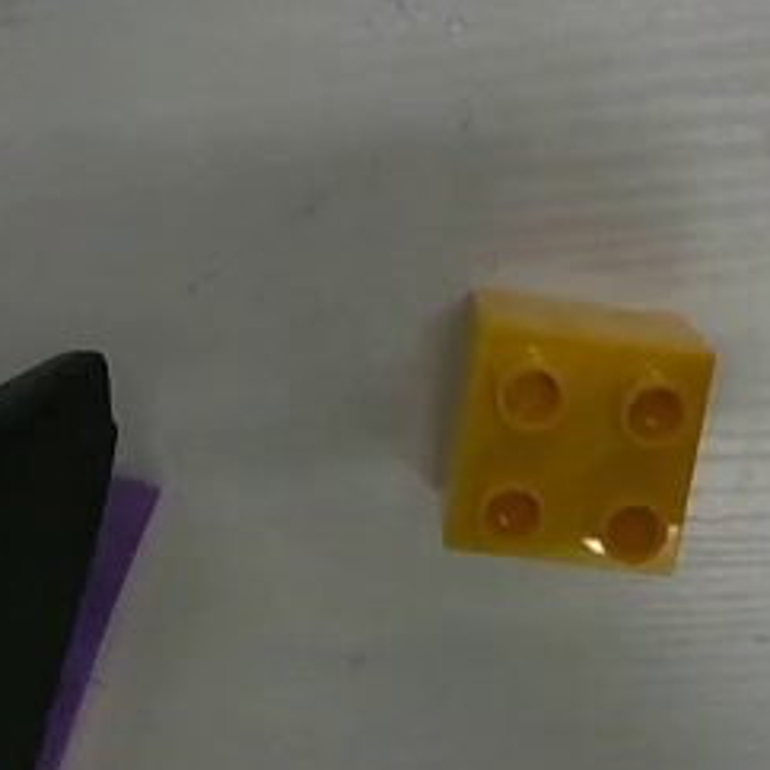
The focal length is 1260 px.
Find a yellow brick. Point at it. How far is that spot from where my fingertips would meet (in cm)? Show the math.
Where the fingertips would meet: at (455, 373), depth ≈ 14.9 cm
Yellow brick: at (580, 431), depth ≈ 16.3 cm
Ahead = object depth - fingertip depth = 16.3 - 14.9 = 1.4 cm
Right of the fingertips ≈ 1.6 cm
Down from the fingertips ≈ 0.9 cm
Total distance = sqrt(ahead^2 + right^2 + down^2) = sqrt(1.4^2 + 1.6^2 + 0.9^2) = 2.3 cm
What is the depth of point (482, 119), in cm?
17.6
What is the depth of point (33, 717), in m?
0.123
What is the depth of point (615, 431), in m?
0.164
